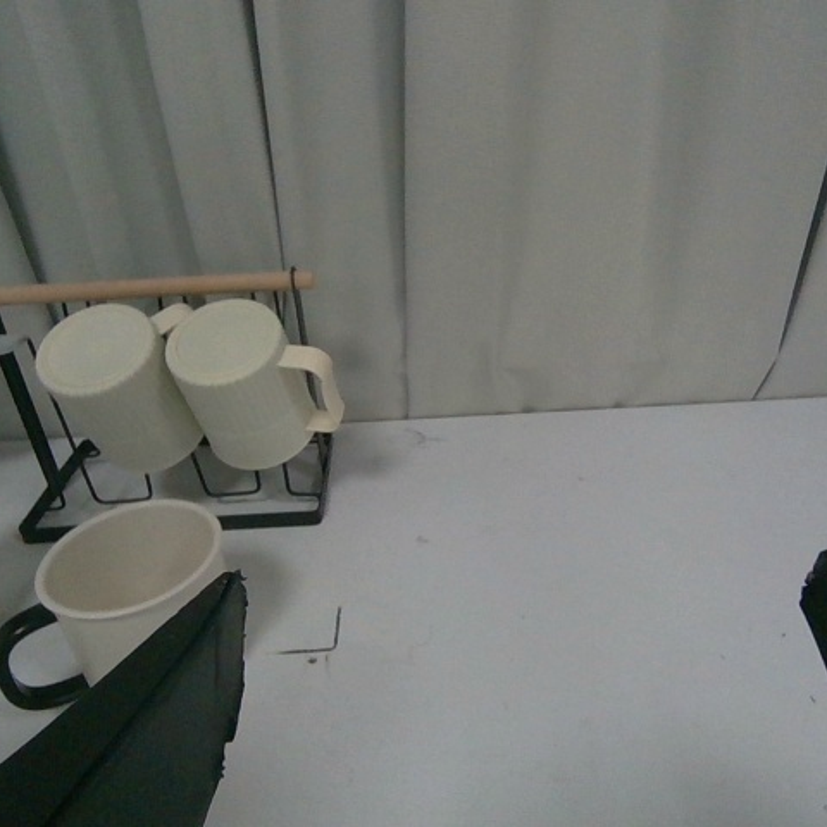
Measured from the fingertips, the cup near x=133, y=564 is 0.371 meters away.
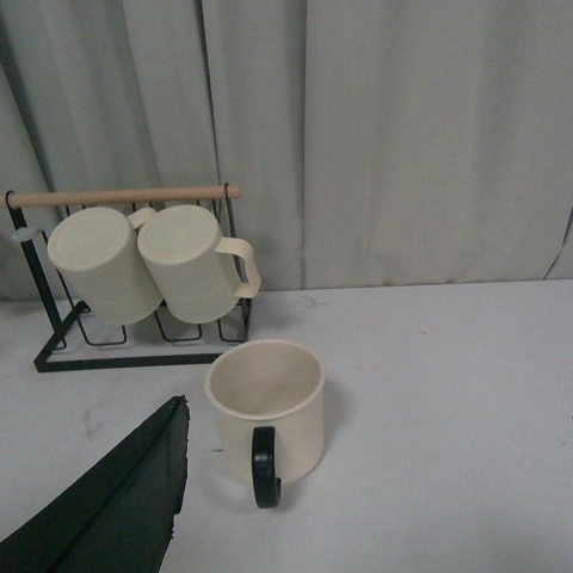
Measured from the fingertips, the cup near x=265, y=384 is 0.354 meters away.
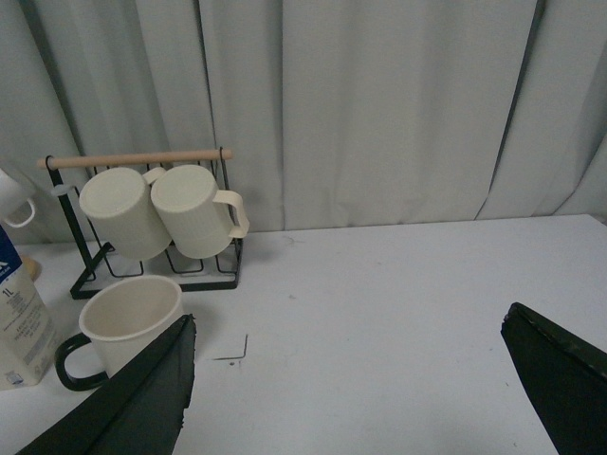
Measured from the fingertips, the cup near x=125, y=317 is 0.370 meters away.
